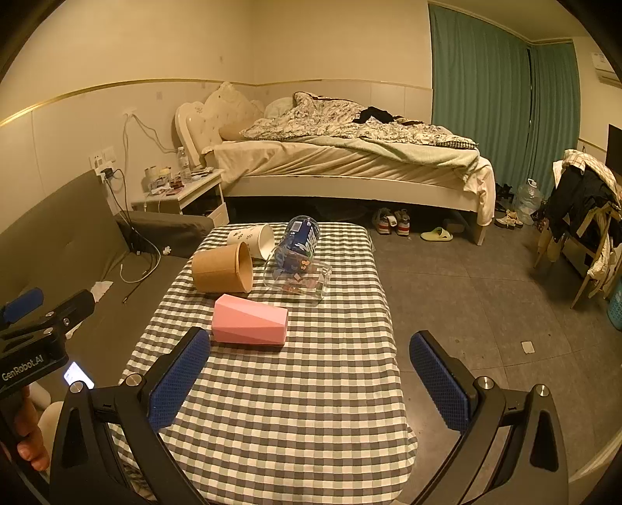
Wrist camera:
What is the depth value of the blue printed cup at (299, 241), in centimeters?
about 41.9 cm
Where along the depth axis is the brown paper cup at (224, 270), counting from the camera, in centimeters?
about 35.5 cm
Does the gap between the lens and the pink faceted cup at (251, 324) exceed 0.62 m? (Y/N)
N
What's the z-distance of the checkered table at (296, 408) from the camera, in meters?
about 0.242 m
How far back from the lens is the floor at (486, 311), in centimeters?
about 93.7 cm
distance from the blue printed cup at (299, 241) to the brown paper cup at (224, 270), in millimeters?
about 141 mm
